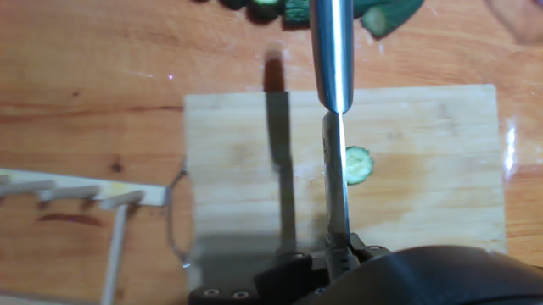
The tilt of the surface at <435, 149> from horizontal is 0°.
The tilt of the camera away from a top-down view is 5°.
